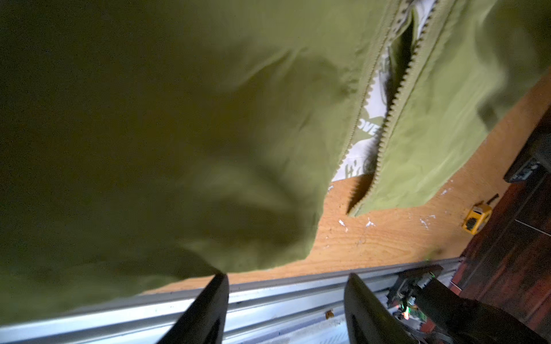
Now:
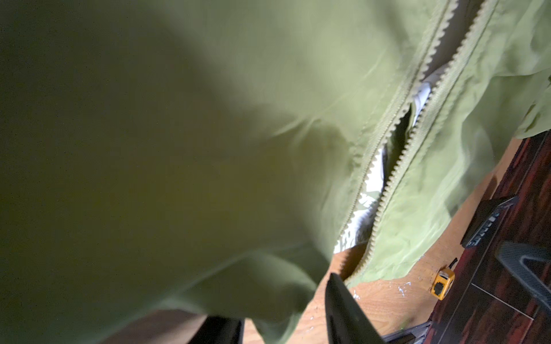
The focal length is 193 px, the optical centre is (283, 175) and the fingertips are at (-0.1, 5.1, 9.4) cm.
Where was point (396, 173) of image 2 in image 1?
[400, 95]
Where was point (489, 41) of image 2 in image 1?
out of view
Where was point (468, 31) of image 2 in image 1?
out of view
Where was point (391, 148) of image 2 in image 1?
[395, 69]
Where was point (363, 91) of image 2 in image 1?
[348, 6]
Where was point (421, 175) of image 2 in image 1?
[428, 94]
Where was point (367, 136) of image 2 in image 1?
[362, 58]
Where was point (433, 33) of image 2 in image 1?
out of view
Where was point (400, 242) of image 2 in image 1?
[412, 168]
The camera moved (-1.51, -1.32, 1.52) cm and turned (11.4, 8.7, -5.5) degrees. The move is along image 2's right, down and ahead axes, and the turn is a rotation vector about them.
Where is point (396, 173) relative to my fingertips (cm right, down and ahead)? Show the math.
In image 1: (400, 95)
Lens distortion: small
With the camera's turn undone = (400, 95) rotated by (-11.4, -8.7, 5.5) degrees = (363, 150)
Disparity in x = 363 - 396 = -33 px
Pixels from centre = 363 - 283 = 80 px
Depth = (focal length × move right - pixels from centre × move ahead) / disparity = (193 × (-1.51) - 80 × 1.52) / (-33) = (-291.43 - 121.6) / (-33) = -413.03 / (-33) = 12.5 cm
Right of the camera = (x - centre x) × depth / focal length = (396 - 283) × 12.5 / 193 = 7.3 cm
Down from the camera = (y - centre y) × depth / focal length = (173 - 175) × 12.5 / 193 = -0.1 cm
From the fingertips = (right, down, depth) - fingertips = (7.3, -0.1, 12.5) - (-0.1, 5.1, 9.4) = (7.4, -5.2, 3.1) cm
Would closing now pinch that exact spot? no
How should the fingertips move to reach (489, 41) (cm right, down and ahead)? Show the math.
In image 1: out of view, so can't triangulate
Depth by eye ≈ 10.9 cm
Right of the camera ≈ 11.6 cm
Down from the camera ≈ -7.1 cm
From the fingertips = (right, down, depth) - fingertips = (11.6, -7.1, 10.9) - (-0.1, 5.1, 9.4) = (11.7, -12.2, 1.5) cm
Would closing now pinch that exact spot? no
